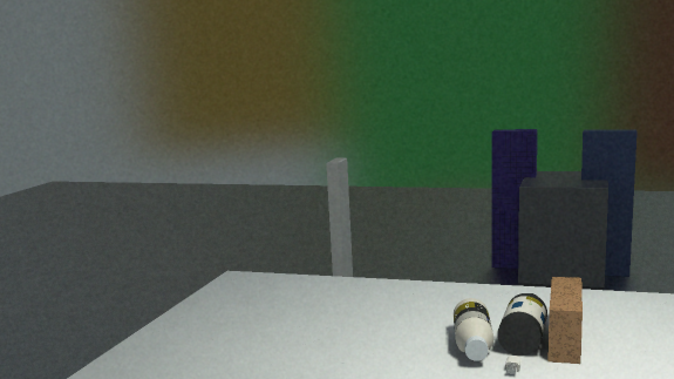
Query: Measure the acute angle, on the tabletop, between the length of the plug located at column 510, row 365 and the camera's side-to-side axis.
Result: 70 degrees.
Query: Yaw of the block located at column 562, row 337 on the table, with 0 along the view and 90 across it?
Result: 18 degrees.
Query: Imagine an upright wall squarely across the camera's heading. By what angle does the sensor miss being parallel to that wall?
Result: 11 degrees.
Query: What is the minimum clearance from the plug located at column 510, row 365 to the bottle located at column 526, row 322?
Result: 0.027 m.
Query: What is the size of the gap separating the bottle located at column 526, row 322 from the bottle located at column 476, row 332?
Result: 0.005 m.
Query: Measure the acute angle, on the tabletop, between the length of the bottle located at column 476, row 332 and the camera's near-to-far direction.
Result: 7 degrees.
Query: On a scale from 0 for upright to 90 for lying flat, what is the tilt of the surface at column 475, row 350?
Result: 0 degrees.
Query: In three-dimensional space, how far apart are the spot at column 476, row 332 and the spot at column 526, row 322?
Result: 0.070 m.
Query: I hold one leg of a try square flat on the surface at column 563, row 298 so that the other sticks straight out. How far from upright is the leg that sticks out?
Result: 0 degrees.
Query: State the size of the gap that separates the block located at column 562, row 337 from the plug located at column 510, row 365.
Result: 0.038 m.
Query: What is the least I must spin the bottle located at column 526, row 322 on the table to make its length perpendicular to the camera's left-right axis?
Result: 21 degrees.
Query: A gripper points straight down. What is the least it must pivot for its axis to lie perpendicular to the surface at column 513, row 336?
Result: 90 degrees.
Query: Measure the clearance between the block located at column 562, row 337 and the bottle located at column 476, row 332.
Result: 0.072 m.
